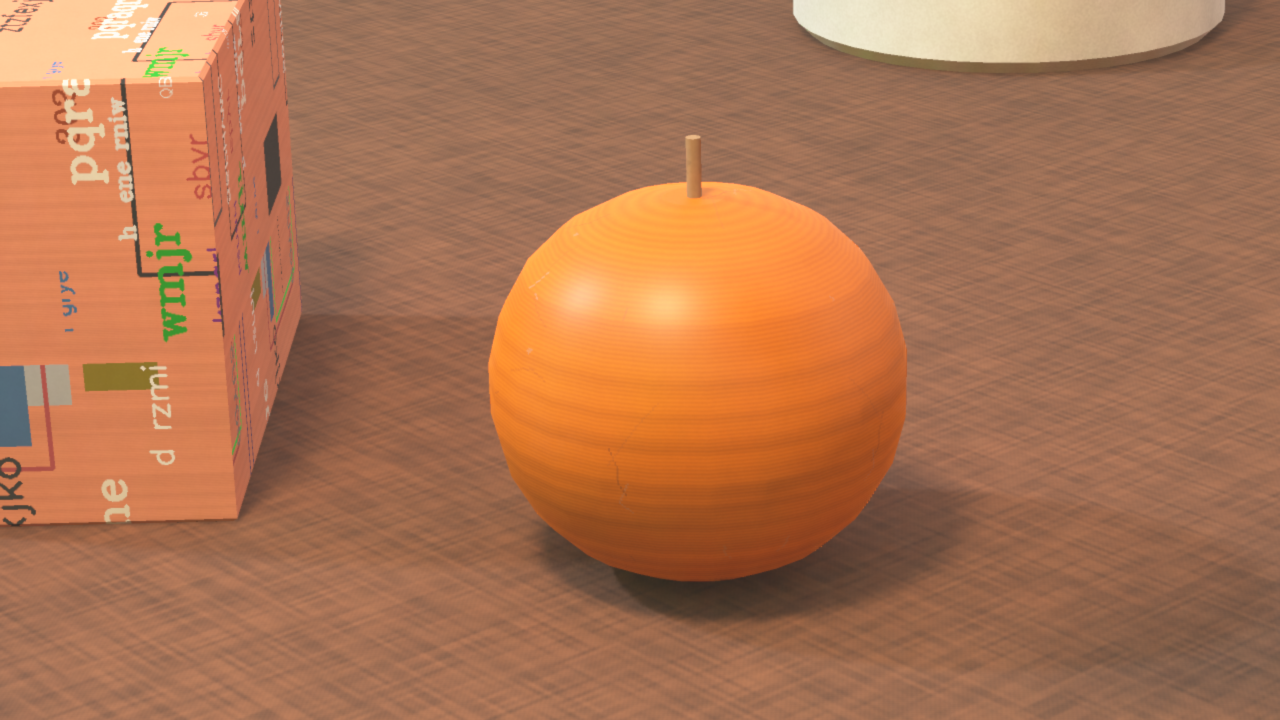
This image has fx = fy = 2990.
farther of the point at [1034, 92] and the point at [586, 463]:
The point at [1034, 92]
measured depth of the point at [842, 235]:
20 inches
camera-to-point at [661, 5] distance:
35 inches
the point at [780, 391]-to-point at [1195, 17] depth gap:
14 inches
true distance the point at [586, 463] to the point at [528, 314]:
1 inch
